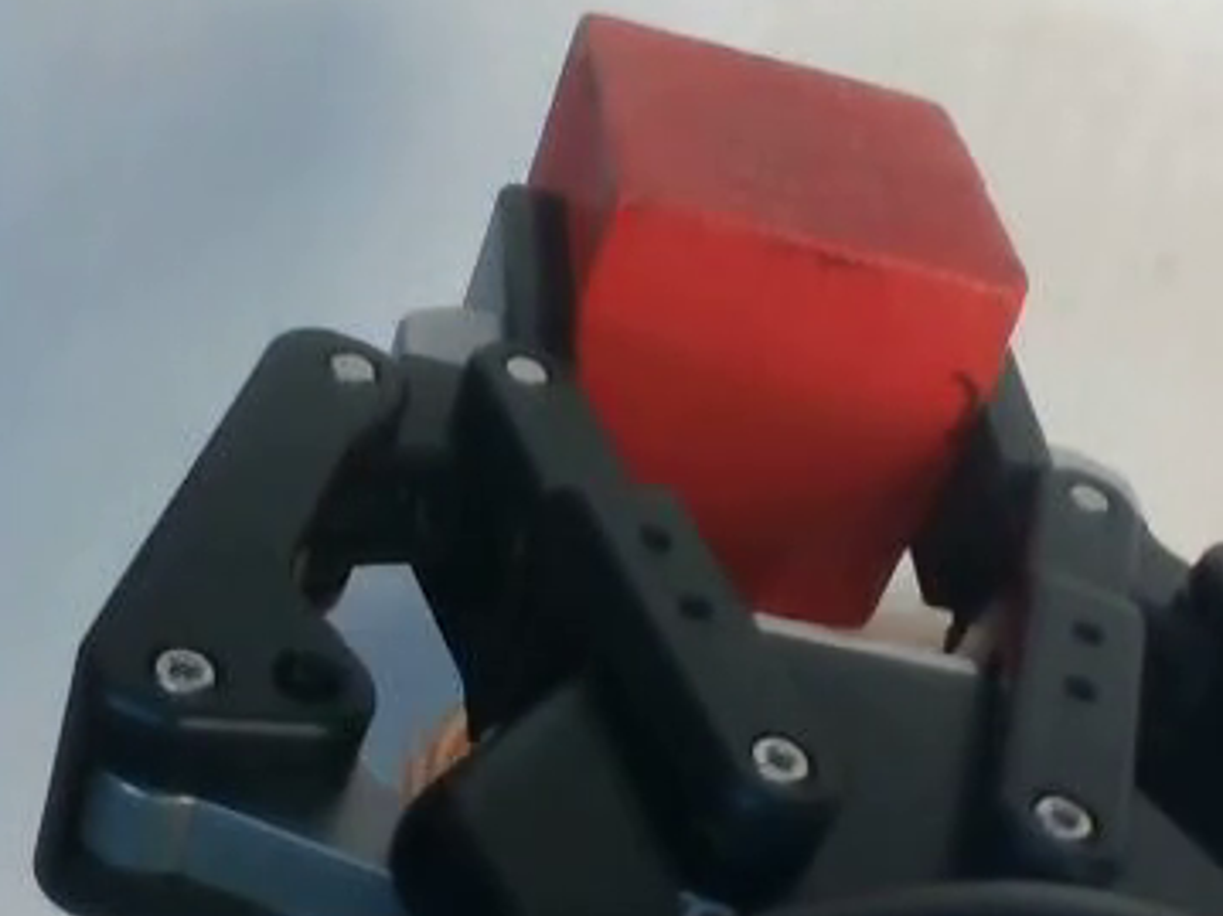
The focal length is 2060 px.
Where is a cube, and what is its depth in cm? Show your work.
Location: (771, 342)
Opposite edges: (572, 278), (985, 396)
Apparent size = √((985 − 572)² + (396 − 278)²) = 430 px
Actual size ≈ 4.4 cm
Distance from the camera = focal length × actual size ÷ apparent size = 2060 × 4.4 ÷ 430 = 21.1 cm
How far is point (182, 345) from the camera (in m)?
0.391
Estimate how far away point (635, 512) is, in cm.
16.6
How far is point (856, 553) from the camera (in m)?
0.221
